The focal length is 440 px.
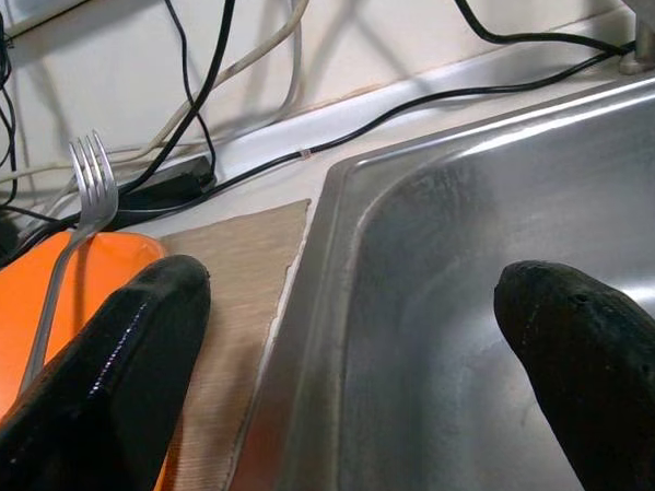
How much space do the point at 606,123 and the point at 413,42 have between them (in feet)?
0.581

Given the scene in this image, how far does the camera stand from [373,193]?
0.319 meters

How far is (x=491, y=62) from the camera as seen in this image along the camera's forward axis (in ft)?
1.278

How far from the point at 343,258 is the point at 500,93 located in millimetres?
244

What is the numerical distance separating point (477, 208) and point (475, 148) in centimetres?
4.7

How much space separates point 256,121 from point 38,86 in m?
0.233

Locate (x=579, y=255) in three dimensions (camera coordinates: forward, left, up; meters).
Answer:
(0.365, -0.210, -0.008)

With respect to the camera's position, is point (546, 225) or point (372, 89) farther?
point (372, 89)

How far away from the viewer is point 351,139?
0.427 metres

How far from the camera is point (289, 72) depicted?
42.2 centimetres

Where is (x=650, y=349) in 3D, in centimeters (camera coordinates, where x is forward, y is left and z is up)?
(6.3, -4.7, -1.5)

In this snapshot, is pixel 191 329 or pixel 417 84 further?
pixel 417 84

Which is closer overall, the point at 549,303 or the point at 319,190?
the point at 549,303

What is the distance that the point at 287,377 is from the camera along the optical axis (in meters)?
0.183

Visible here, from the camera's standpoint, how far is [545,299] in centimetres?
8.3

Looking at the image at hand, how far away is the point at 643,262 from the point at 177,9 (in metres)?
0.462

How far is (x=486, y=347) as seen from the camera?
14.49 inches

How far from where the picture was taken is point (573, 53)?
37.0 centimetres

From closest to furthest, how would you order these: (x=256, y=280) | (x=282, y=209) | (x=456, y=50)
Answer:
(x=256, y=280), (x=282, y=209), (x=456, y=50)

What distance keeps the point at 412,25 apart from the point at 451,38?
0.120ft

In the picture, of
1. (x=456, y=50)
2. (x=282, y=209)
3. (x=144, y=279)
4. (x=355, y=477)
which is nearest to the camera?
(x=144, y=279)

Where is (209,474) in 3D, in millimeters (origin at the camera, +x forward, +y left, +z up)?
(154, 42, -81)

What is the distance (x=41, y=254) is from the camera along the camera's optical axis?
0.783ft
